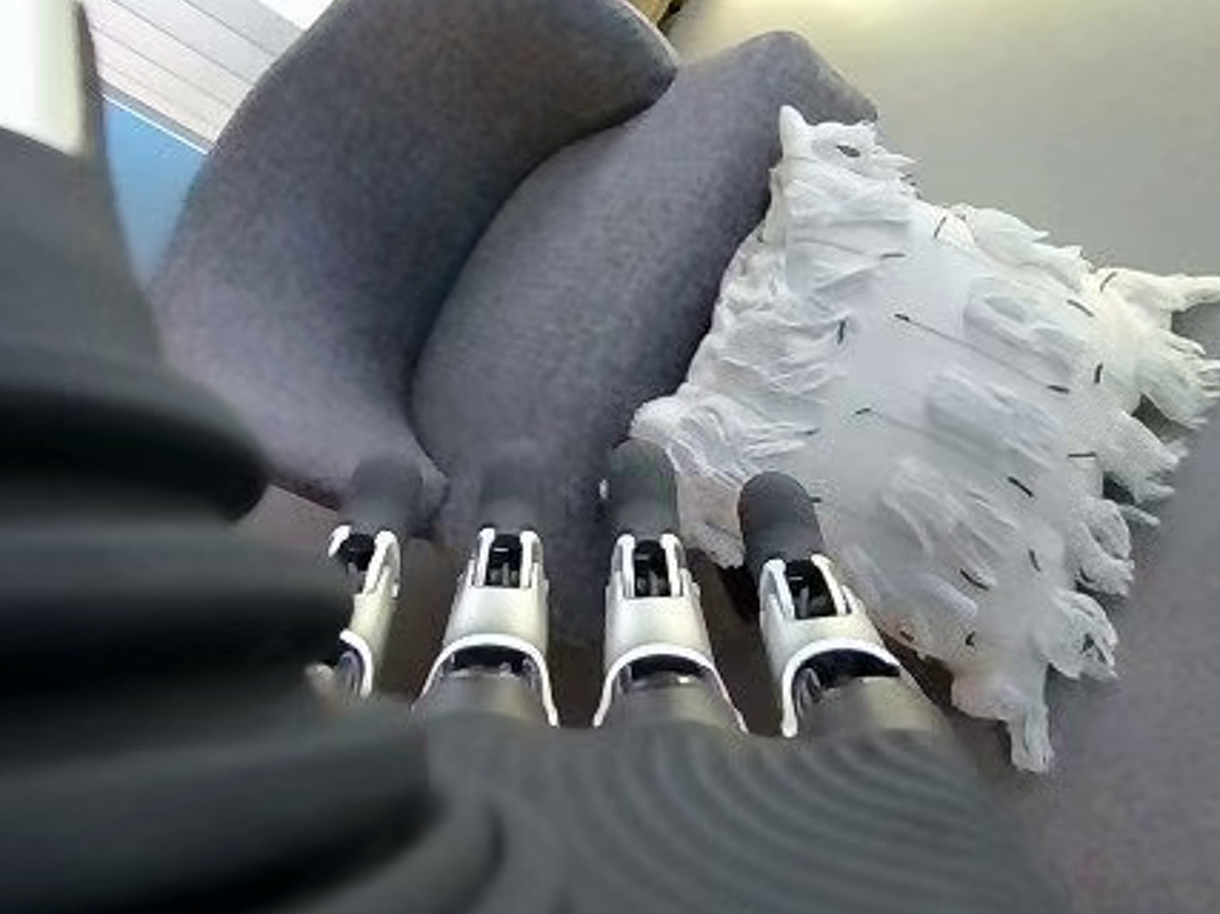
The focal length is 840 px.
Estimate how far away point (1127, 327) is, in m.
0.700
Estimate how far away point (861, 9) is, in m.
1.390
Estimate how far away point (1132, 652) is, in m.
0.667
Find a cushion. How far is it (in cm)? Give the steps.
Position in the image: (955, 395)
Opposite edges: (704, 339), (1126, 527)
Size in the image = √((1126 - 704)² + (527 - 339)²) = 462 px
Actual size ≈ 37.3 cm
Distance = focal length × actual size / size in the image = 840 × 37.3 / 462 = 67.8 cm
